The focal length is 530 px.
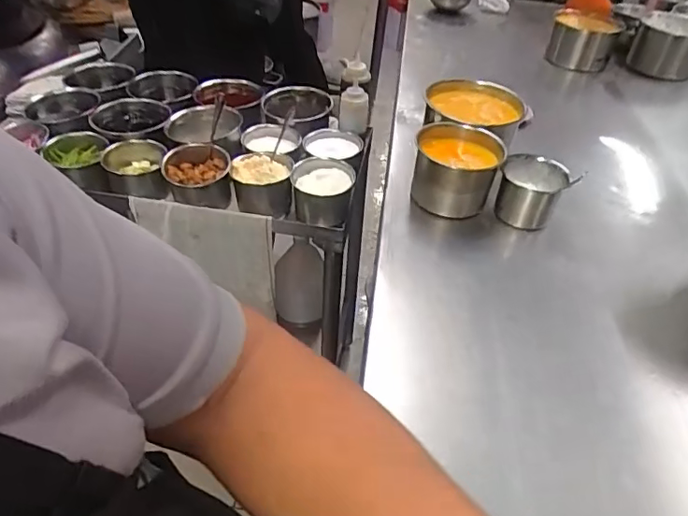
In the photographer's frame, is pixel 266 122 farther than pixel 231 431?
Yes

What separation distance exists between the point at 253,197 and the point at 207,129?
26.5cm

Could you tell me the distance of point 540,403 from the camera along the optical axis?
676mm

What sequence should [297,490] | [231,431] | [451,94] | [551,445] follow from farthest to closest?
[451,94] > [551,445] > [231,431] > [297,490]

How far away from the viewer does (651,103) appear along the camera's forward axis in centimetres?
166.2

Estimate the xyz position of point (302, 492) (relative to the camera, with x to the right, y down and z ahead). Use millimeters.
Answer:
(-21, 121, 276)

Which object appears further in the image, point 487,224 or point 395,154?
point 395,154

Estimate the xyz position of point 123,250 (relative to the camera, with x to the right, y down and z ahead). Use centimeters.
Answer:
(-10.9, -0.3, 26.5)

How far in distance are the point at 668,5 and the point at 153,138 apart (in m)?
1.894

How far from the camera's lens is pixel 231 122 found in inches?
46.34

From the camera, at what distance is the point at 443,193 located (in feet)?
3.071

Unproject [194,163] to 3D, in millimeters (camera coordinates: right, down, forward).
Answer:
(-292, -186, 1045)

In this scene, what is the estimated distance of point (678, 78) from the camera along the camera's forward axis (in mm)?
1667

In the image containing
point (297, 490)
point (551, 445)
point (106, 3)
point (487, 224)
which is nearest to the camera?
point (297, 490)

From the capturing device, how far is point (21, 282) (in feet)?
0.620

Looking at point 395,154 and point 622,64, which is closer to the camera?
point 395,154

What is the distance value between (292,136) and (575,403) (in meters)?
0.758

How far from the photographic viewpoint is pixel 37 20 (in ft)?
5.609

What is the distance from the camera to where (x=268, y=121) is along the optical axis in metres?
1.182

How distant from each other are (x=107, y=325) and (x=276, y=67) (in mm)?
1820

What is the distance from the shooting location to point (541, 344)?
72.7cm

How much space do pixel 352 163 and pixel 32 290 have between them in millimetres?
921

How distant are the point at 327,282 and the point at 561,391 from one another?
53.7 centimetres
